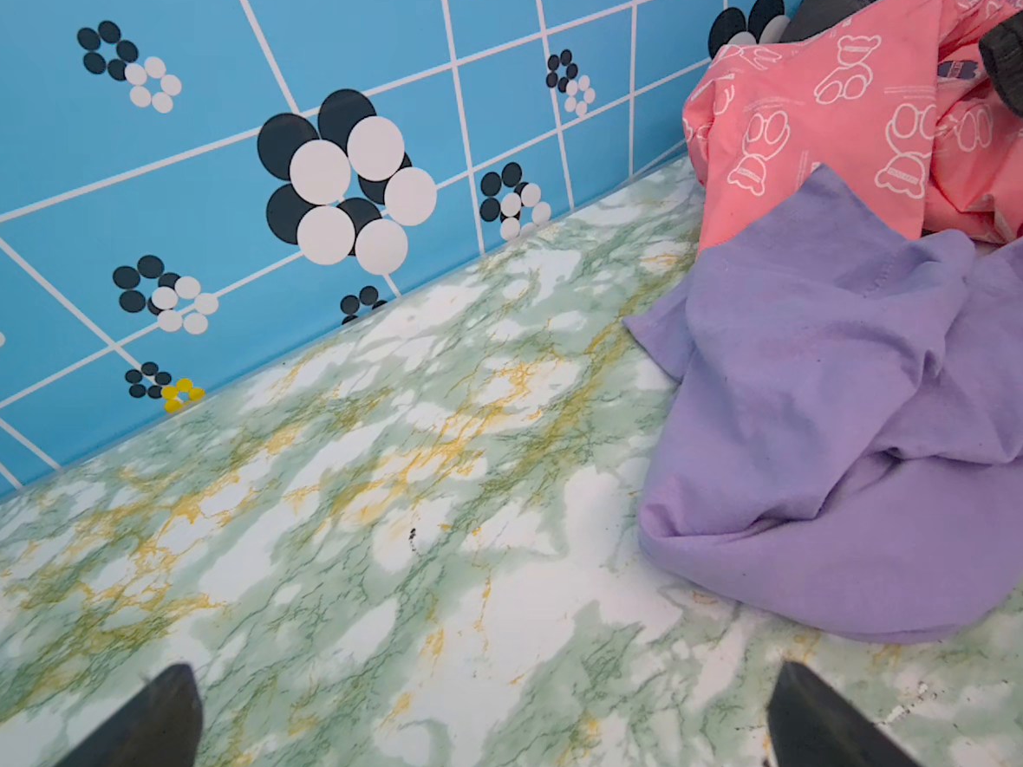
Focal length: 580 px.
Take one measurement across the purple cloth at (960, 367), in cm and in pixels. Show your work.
True size ≈ 21.9 cm
Endpoints: (948, 232), (983, 616)
Size in the image = √((983 − 948)² + (616 − 232)²) = 386 px
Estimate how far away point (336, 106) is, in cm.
52.8
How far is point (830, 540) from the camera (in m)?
0.268
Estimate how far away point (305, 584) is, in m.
0.375
